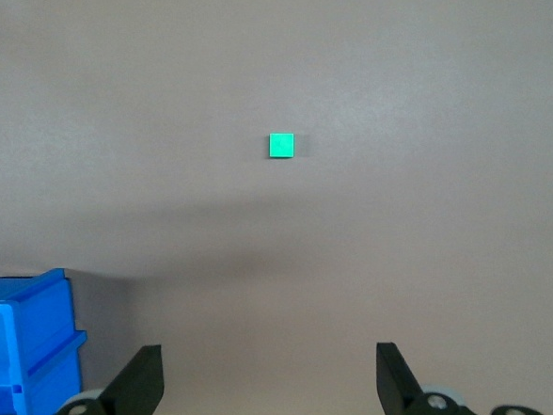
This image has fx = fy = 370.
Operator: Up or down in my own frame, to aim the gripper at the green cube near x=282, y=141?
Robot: up
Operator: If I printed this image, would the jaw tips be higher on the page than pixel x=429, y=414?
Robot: yes
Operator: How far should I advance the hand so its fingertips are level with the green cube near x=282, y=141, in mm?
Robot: 406 millimetres
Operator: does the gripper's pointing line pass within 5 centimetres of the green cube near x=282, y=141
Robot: no
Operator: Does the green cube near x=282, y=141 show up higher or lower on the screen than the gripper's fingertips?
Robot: higher
